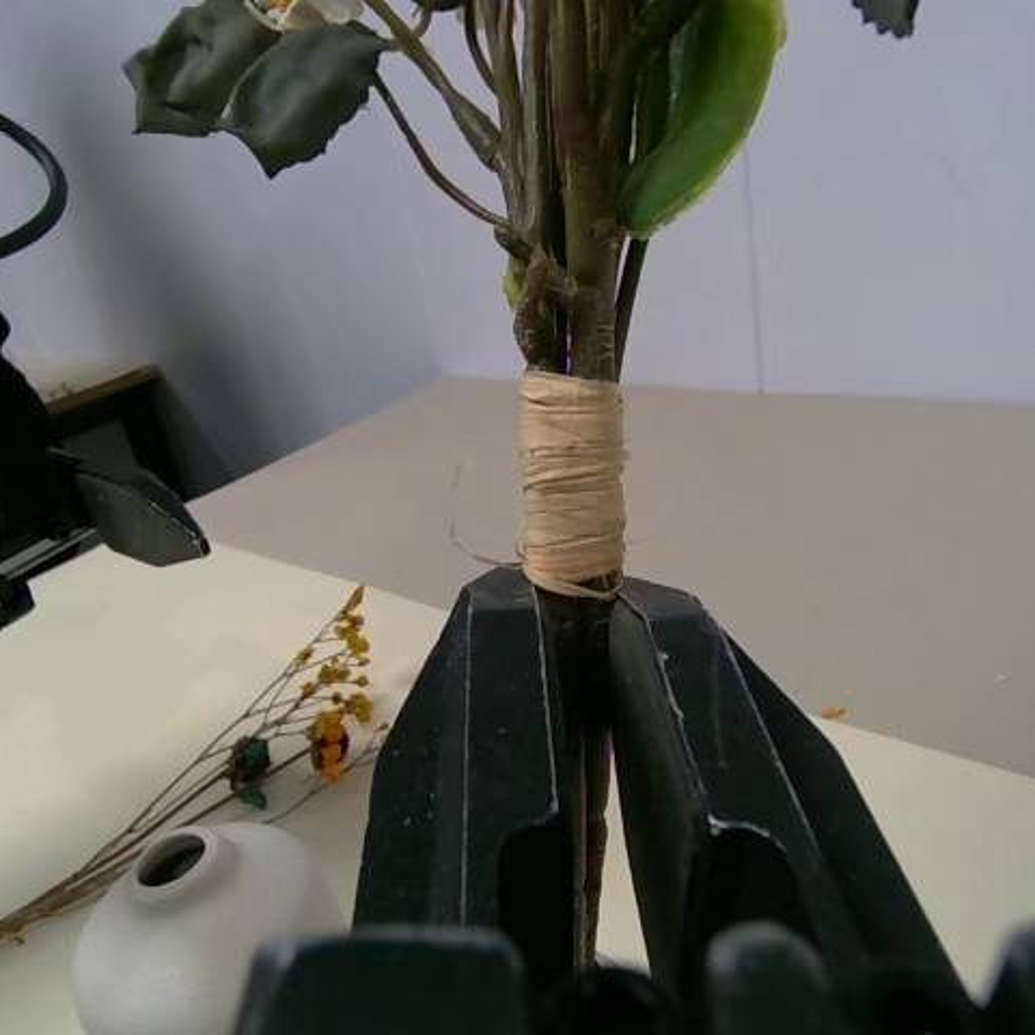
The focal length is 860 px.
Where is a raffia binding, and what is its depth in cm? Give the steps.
Pixel: (572, 507)
Endpoints: (573, 378), (573, 596)
Size in the image = 596 - 378 = 218 px
Real size ≈ 2.3 cm
Distance = focal length × real size / size in the image = 860 × 2.3 / 218 = 9.1 cm
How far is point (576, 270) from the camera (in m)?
0.091
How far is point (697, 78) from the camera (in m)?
0.087
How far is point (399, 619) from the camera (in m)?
0.514
